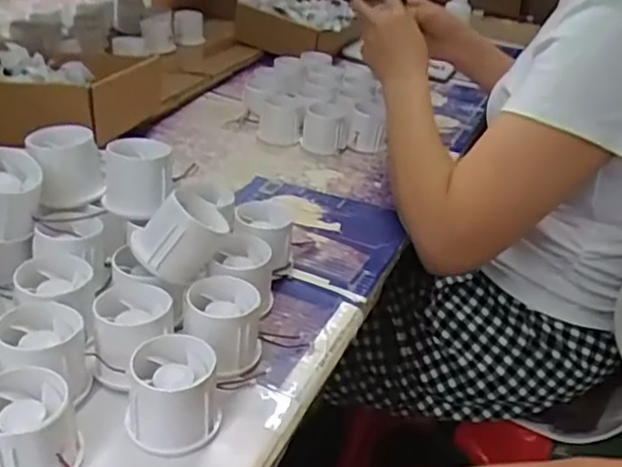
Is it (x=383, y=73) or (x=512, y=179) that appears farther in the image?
(x=383, y=73)

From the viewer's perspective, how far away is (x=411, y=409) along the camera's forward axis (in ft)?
2.616

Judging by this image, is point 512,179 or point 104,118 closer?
point 512,179

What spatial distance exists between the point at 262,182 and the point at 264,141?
104 mm

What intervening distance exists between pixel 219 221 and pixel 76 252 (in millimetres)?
107

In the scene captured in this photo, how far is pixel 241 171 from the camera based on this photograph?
2.403 feet

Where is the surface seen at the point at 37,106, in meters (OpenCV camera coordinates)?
(-0.286, -0.133, 0.662)

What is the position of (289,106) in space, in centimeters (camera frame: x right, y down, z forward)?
(-2.8, -16.5, 82.1)

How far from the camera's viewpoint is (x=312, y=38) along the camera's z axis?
1108 mm

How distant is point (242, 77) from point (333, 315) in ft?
1.984

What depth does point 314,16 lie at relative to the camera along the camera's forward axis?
1123 mm

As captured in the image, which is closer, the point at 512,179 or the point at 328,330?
the point at 328,330

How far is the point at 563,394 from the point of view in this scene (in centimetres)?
75.7

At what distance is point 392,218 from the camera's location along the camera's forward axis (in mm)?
683

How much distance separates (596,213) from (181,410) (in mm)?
477

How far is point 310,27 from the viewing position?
3.550 ft

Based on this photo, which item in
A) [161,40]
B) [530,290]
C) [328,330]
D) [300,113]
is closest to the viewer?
[328,330]

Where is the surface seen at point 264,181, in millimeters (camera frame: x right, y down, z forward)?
(-52, -58, 717)

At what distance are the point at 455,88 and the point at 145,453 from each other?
90.0cm

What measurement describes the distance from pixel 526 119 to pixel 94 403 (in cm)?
41.6

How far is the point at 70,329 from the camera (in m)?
0.410

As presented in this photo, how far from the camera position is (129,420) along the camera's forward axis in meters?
0.389

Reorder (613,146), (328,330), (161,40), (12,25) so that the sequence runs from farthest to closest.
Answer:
1. (161,40)
2. (12,25)
3. (613,146)
4. (328,330)
